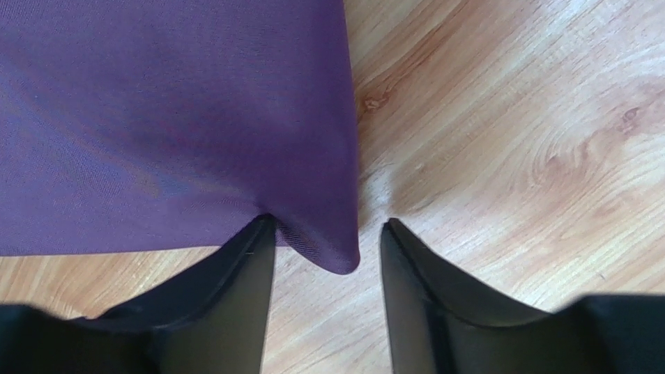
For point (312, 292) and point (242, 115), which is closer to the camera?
point (242, 115)

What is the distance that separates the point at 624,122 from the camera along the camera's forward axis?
123mm

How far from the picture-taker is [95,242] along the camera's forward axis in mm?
194

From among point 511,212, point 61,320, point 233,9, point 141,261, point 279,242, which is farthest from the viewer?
point 141,261

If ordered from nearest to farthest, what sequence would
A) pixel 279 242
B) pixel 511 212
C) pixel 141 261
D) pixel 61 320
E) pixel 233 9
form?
pixel 61 320, pixel 233 9, pixel 511 212, pixel 279 242, pixel 141 261

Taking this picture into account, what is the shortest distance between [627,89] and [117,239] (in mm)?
190

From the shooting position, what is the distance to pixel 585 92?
0.398 feet

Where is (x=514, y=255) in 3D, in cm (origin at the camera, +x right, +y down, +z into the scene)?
(6.2, 2.3, 15.4)

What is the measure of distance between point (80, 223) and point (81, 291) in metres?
0.06

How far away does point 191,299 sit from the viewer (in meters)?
0.08

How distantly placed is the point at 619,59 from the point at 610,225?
0.05 metres

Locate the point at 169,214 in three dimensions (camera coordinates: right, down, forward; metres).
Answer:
(-0.064, 0.010, 0.174)

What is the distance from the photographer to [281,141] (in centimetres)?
14.3

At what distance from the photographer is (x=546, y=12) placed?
113 mm

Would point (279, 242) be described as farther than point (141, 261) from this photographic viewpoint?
No

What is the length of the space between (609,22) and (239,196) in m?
0.12

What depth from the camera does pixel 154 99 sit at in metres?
0.15

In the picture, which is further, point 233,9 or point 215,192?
point 215,192

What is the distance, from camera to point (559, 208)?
141 mm

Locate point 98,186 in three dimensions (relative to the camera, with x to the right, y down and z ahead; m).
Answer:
(-0.092, 0.000, 0.175)

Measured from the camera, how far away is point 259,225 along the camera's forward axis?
131mm
